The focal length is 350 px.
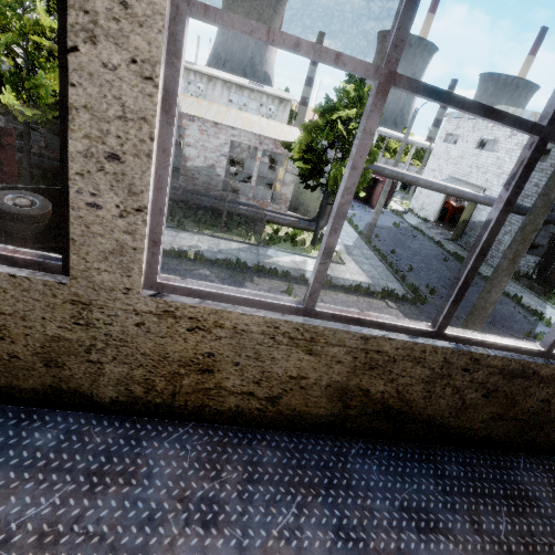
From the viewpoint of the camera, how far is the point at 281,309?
2127 millimetres

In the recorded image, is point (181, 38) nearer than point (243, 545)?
Yes

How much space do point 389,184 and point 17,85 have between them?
2053cm

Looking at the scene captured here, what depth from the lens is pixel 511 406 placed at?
259 cm

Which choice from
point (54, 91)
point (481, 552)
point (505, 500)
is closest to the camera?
point (481, 552)

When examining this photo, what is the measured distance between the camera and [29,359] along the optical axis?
2053 mm

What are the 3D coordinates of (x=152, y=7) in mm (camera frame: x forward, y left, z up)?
(1421, 474, 1025)

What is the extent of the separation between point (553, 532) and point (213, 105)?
90.2ft

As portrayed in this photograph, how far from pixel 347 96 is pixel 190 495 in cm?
1829

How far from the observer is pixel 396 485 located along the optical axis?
7.51 feet

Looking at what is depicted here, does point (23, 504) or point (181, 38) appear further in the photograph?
point (23, 504)

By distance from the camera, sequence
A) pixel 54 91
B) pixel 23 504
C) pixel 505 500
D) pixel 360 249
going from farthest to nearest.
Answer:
1. pixel 360 249
2. pixel 54 91
3. pixel 505 500
4. pixel 23 504

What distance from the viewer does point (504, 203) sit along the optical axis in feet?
6.40

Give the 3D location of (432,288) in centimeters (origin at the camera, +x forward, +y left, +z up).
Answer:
(1934, -869, -62)

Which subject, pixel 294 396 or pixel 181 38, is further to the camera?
pixel 294 396

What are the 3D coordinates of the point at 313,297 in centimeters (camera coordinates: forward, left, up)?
(211, -22, -13)

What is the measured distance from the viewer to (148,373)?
7.10ft

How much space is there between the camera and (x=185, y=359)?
2144 millimetres

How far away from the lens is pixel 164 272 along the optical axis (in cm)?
1374

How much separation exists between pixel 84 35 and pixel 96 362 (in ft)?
5.26

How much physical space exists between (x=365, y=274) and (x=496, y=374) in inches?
675

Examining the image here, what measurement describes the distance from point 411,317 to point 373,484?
14505mm

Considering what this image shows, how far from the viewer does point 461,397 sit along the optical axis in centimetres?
250
